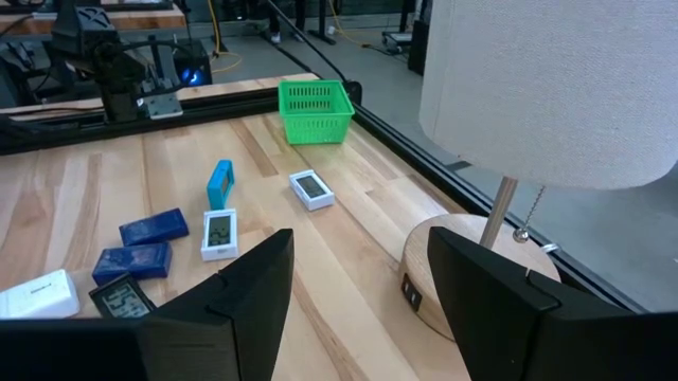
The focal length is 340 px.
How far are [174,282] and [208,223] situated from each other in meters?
0.071

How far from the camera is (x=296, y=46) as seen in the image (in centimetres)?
400.1

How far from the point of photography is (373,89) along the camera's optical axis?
3.046 m

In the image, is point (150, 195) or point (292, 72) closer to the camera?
point (150, 195)

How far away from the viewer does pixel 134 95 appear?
537 mm

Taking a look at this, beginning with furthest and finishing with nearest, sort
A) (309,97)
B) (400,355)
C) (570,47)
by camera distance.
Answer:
(309,97), (400,355), (570,47)

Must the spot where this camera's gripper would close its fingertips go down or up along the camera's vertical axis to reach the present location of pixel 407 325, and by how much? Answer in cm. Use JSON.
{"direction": "down", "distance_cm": 10.2}

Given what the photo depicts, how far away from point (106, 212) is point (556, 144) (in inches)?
17.71

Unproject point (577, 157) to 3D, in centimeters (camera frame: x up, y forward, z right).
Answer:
(1.6, 16.7, 11.9)

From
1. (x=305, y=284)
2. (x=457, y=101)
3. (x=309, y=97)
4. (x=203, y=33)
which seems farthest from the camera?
(x=203, y=33)

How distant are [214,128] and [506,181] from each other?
479 millimetres

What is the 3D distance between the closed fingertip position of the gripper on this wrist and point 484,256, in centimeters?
3.7

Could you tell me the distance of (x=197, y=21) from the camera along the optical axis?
3602 mm

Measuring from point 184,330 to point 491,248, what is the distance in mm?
307

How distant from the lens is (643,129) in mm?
157

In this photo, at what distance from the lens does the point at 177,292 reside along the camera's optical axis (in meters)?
0.317

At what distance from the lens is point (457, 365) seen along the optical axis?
0.274 metres

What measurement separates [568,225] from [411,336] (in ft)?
6.025

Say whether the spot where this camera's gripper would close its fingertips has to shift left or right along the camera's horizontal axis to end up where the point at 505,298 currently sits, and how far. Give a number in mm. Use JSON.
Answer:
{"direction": "right", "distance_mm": 23}

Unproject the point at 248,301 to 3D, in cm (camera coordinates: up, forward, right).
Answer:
(-2.1, 6.5, -1.7)

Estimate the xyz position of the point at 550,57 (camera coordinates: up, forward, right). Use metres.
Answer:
(0.059, 0.154, 0.097)

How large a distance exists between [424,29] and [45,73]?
3063mm

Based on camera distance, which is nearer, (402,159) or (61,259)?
(61,259)

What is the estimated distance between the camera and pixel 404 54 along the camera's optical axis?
3962 millimetres

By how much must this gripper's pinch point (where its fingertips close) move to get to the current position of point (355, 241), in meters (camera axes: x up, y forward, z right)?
(-0.040, 0.272, 0.010)

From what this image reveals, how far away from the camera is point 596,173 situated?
16.9cm

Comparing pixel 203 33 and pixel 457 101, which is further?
pixel 203 33
